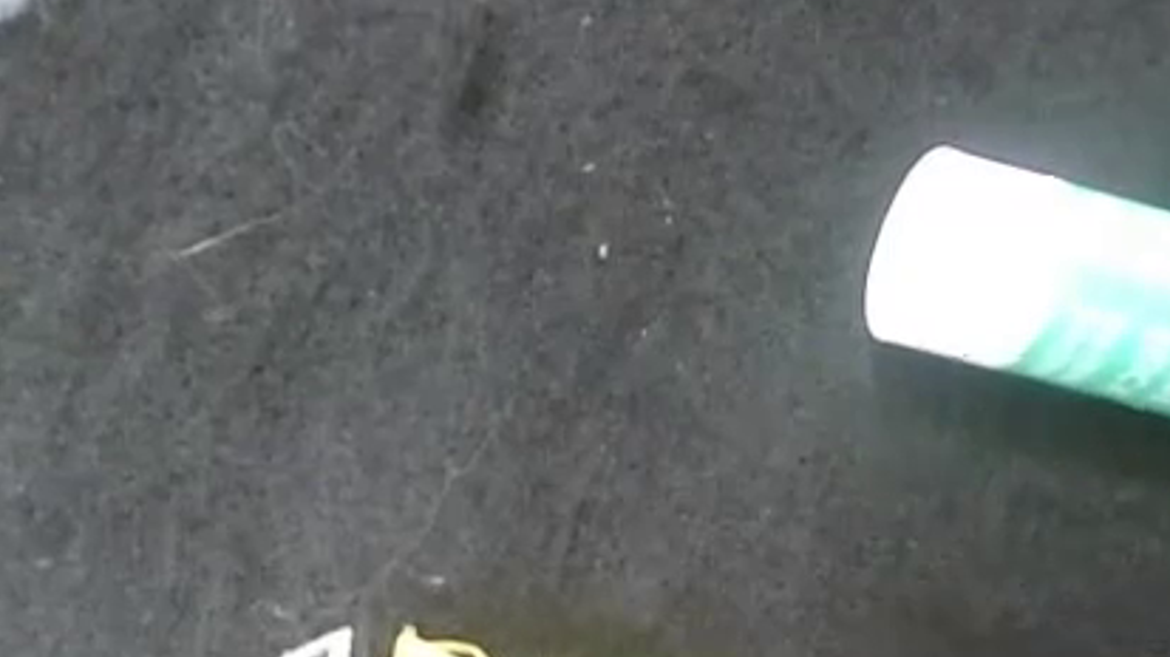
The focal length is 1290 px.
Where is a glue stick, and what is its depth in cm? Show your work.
Pixel: (1131, 329)
Edge pixels: (1109, 400), (1160, 211)
Apparent size = √((1160 - 1109)² + (400 - 211)²) = 196 px
Actual size ≈ 2.1 cm
Depth = focal length · actual size / apparent size = 1290 · 2.1 / 196 = 13.8 cm
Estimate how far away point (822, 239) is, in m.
0.156
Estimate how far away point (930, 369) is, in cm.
15.5
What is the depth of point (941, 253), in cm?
14.0
